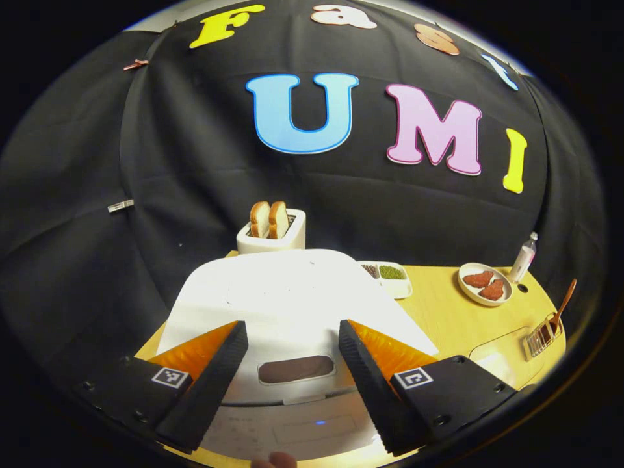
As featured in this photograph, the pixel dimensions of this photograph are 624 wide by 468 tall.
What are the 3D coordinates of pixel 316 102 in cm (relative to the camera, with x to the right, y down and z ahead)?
(2.3, -41.5, 47.0)

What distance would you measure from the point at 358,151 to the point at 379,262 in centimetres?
39.1

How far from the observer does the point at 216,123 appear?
0.492 meters

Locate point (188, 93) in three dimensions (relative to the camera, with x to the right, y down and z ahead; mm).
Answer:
(-372, -515, 423)

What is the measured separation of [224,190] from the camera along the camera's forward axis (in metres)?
0.595

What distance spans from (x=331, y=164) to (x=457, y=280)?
1.834ft

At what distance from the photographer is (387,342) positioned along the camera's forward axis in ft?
0.377

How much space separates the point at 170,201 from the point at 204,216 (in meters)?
0.145

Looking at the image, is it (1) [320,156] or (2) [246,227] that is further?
(1) [320,156]

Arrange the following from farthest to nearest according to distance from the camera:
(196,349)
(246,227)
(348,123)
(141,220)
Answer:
(141,220) > (348,123) > (246,227) > (196,349)

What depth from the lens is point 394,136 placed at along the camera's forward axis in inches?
19.52

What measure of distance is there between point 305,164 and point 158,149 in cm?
50.6

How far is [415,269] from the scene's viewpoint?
61.4 centimetres

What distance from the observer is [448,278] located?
1.798 feet

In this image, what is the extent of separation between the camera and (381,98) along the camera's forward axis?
17.54 inches

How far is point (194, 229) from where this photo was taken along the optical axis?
655 millimetres

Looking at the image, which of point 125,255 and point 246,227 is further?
point 125,255

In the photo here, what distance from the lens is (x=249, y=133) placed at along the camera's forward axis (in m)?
0.515

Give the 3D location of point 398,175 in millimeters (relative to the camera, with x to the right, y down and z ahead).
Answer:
(248, -187, 536)

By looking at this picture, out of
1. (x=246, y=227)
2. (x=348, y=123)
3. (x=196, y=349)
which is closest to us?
(x=196, y=349)

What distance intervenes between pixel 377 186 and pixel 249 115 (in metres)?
0.433

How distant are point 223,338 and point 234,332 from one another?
0.49 inches

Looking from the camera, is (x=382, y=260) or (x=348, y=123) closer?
(x=348, y=123)
